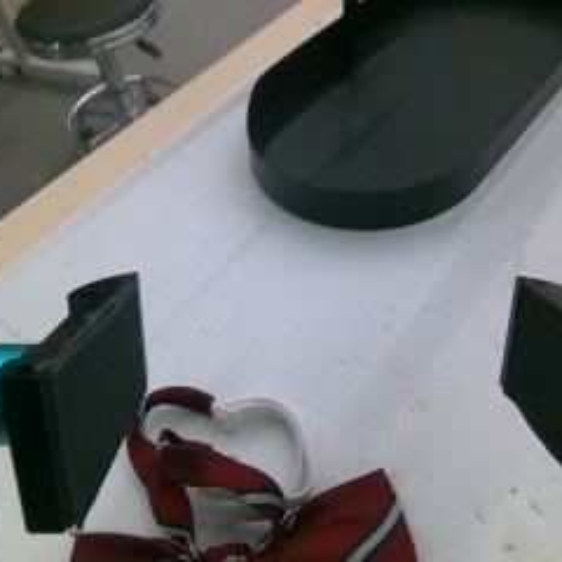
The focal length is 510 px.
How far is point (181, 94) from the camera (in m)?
0.436
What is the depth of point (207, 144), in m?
0.355
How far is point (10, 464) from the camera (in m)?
0.231
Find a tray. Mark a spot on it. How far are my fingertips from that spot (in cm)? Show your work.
Where the fingertips would meet: at (317, 314), depth ≈ 11.4 cm
Tray: at (392, 111), depth ≈ 34.8 cm
Forward = object depth - fingertip depth = 34.8 - 11.4 = 23.4 cm
Right of the fingertips ≈ 7.1 cm
Down from the fingertips ≈ -12.4 cm
Distance = √(forward² + right² + down²) = √(23.4² + 7.1² + (-12.4)²) = 27.4 cm
